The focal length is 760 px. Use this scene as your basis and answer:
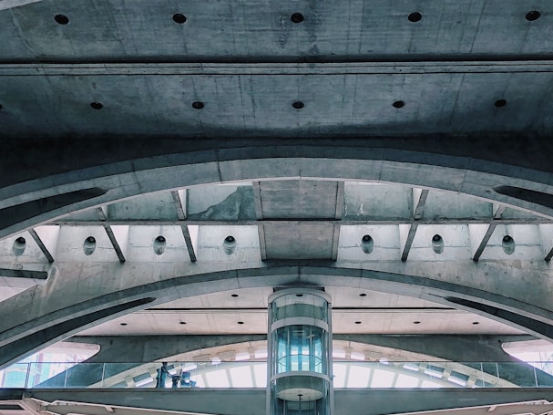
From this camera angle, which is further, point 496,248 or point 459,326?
point 459,326

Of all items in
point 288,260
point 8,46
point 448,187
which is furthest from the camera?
point 288,260

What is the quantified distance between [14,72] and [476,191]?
10007 mm

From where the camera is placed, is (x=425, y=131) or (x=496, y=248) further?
(x=496, y=248)

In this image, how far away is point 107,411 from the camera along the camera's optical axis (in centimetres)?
3291

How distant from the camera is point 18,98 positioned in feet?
50.3

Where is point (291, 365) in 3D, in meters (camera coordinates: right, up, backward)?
(0.47, -5.09, -24.24)

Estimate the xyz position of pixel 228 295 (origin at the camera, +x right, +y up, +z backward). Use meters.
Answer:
(-1.96, -3.59, -30.64)

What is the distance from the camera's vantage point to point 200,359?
3553cm

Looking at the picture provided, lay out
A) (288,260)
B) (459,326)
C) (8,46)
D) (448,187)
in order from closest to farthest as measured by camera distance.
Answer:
(8,46), (448,187), (288,260), (459,326)

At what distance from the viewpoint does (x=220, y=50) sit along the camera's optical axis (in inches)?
558

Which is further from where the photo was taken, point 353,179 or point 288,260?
point 288,260

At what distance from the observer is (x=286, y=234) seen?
23705 millimetres

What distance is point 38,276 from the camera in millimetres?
26107

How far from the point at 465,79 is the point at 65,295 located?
16.3 meters

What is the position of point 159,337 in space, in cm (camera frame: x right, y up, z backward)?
(-543, -608, -3520)

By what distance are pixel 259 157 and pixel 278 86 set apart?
6.34 feet

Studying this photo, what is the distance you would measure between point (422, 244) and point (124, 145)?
12.6 m

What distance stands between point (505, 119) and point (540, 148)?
106cm

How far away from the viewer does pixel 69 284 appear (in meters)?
25.8

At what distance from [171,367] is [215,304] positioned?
12.4 ft

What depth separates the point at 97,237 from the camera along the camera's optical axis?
26.3 meters

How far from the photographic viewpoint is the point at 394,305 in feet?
103
